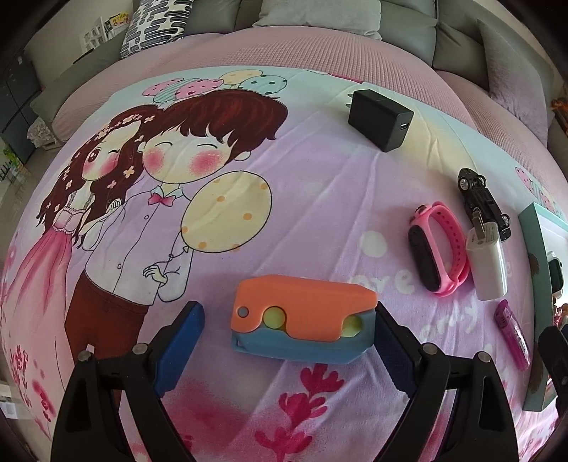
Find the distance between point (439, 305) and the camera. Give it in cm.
about 11.5 centimetres
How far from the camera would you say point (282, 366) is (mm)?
about 102 millimetres
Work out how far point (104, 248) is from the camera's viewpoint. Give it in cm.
about 13.0 centimetres
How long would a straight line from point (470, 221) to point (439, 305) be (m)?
about 0.088 metres
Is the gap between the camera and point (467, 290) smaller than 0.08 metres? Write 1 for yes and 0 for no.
0
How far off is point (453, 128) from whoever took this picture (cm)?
about 19.1 centimetres
